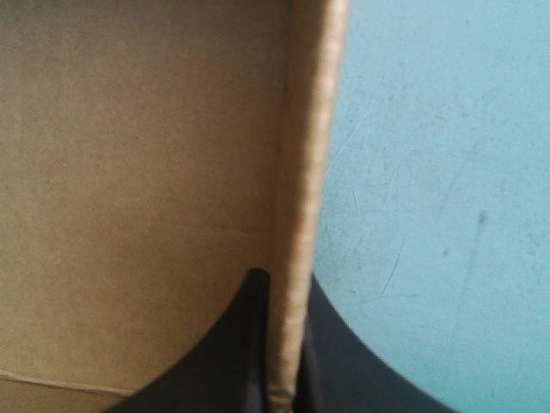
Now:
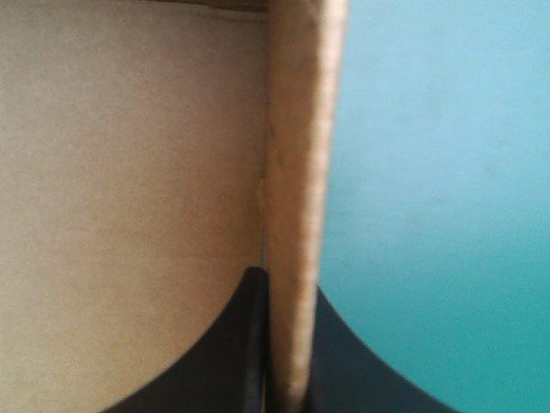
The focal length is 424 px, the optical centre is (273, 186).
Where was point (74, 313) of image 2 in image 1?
[465, 218]
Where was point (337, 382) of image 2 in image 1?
on the gripper
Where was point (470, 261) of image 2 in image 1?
out of view
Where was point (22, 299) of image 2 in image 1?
[443, 202]
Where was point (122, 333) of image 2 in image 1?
[484, 239]
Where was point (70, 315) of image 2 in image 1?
[463, 218]
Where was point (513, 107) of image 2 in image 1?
out of view
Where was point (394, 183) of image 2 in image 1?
out of view
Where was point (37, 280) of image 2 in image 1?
[456, 193]
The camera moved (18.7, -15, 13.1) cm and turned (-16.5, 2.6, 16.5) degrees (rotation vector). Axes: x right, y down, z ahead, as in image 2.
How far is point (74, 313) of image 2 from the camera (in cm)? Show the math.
Match in image 1: (465, 218)
Lens distortion: small
Corrected for the turn = (465, 218) rotated by (16.5, -2.6, -16.5) degrees = (433, 42)
Disparity in x = 433 − 74 = 359 px
Pixels from centre = 433 − 273 = 160 px
Depth = (focal length × move right − pixels from centre × move ahead) / disparity = (424 × 18.7 − 160 × 13.1) / 359 = (7928.8 − 2096) / 359 = 5832.8 / 359 = 16.2 cm
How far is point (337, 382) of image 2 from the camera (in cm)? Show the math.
Match in image 1: it moves with the camera, so can't triangulate
Estimated depth ≈ 6.8 cm
